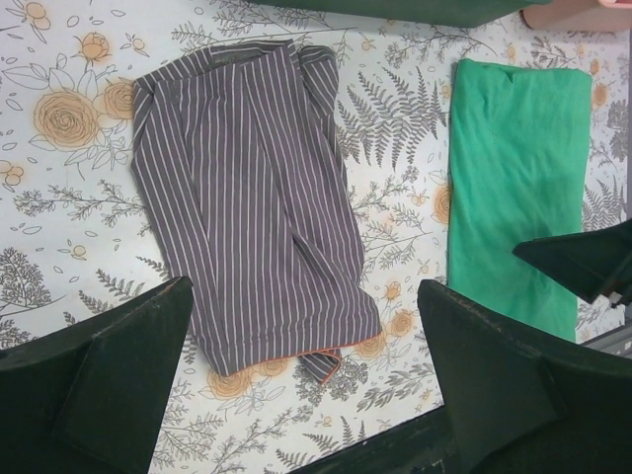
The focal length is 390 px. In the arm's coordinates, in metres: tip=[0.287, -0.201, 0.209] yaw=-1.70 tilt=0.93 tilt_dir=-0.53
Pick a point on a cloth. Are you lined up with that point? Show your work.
Cloth: at (520, 120)
Going straight down, the gripper lands at: (202, 254)
Offset right in the picture ≈ 0.356 m
Offset up in the picture ≈ 0.145 m
Picture right, in the arm's axes = (cos(yaw), sin(yaw)) = (cos(-1.70), sin(-1.70)) = (-0.129, -0.992)
Picture up, in the arm's axes = (-sin(yaw), cos(yaw)) = (0.992, -0.129)
Move = offset right × picture right + offset up × picture up = 0.356 × (-0.129, -0.992) + 0.145 × (0.992, -0.129) = (0.098, -0.372) m
Target = tip + move = (0.287, -0.201) + (0.098, -0.372) = (0.385, -0.573) m
Length of the move = √(0.098² + (-0.372)²) = 0.385 m
Lined up (within 0.02 m)? 0.385 ≥ 0.02, so no
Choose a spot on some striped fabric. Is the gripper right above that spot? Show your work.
Striped fabric: at (238, 168)
Going straight down, the gripper lands at: (202, 254)
Offset right in the picture ≈ 0.027 m
Offset up in the picture ≈ 0.068 m
Picture right, in the arm's axes = (cos(yaw), sin(yaw)) = (cos(-1.70), sin(-1.70)) = (-0.129, -0.992)
Picture up, in the arm's axes = (-sin(yaw), cos(yaw)) = (0.992, -0.129)
Move = offset right × picture right + offset up × picture up = 0.027 × (-0.129, -0.992) + 0.068 × (0.992, -0.129) = (0.064, -0.036) m
Target = tip + move = (0.287, -0.201) + (0.064, -0.036) = (0.351, -0.237) m
Length of the move = √(0.064² + (-0.036)²) = 0.073 m
Lined up (within 0.02 m)? 0.073 ≥ 0.02, so no
